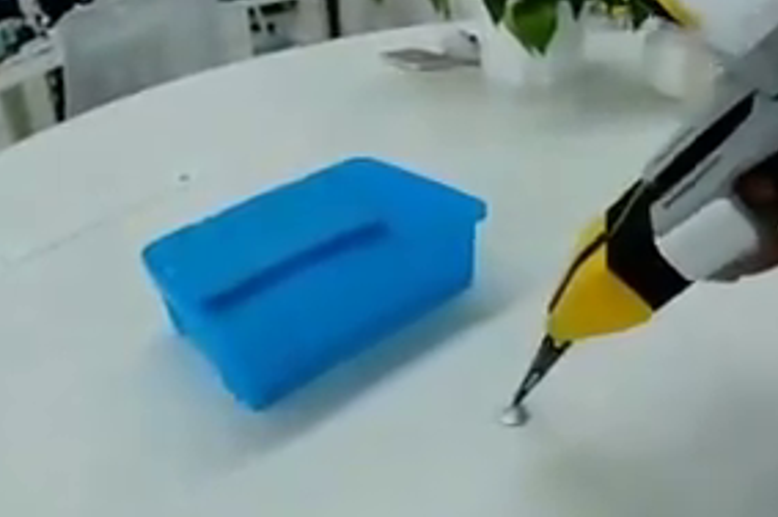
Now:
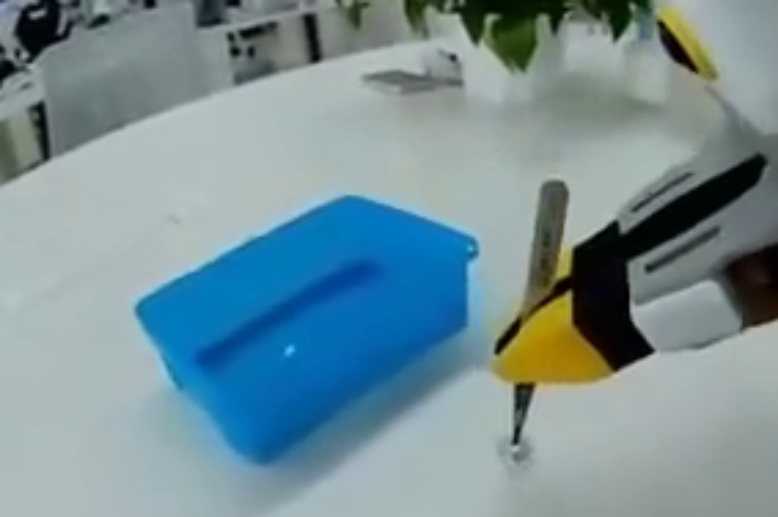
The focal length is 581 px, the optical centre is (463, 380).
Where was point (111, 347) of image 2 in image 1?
[116, 298]
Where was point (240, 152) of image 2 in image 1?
[256, 118]
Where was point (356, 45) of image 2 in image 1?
[376, 23]
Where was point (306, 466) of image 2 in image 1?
[308, 414]
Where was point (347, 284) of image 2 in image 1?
[355, 244]
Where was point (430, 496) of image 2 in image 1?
[424, 449]
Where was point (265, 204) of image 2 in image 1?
[277, 167]
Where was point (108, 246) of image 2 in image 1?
[119, 201]
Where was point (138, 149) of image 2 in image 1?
[154, 112]
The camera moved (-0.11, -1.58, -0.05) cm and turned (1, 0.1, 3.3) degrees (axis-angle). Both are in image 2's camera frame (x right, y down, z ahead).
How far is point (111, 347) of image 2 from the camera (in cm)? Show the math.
Match in image 1: (116, 298)
Lens distortion: too large to triangulate
Depth: about 35.6 cm
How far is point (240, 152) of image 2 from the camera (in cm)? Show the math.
Match in image 1: (256, 118)
Lens distortion: too large to triangulate
Depth: about 63.4 cm
